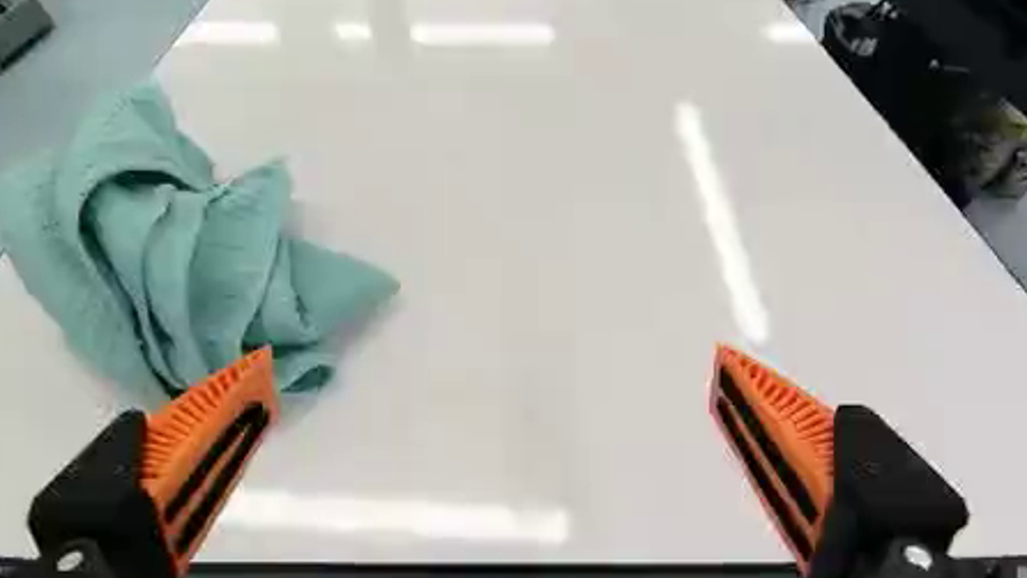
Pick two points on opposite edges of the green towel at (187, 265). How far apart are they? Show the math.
Real size ≈ 15.3 cm
Edge pixels: (72, 144), (306, 392)
Apparent size = √((306 − 72)² + (392 − 144)²) = 341 px
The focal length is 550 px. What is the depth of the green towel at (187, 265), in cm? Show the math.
Distance = focal length × real size / apparent size = 550 × 15.3 / 341 = 24.7 cm
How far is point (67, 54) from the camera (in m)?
2.073
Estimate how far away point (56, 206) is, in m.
0.233
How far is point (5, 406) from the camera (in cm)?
24.2
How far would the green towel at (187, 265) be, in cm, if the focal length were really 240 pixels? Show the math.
Distance = focal length × real size / apparent size = 240 × 15.3 / 341 = 10.8 cm
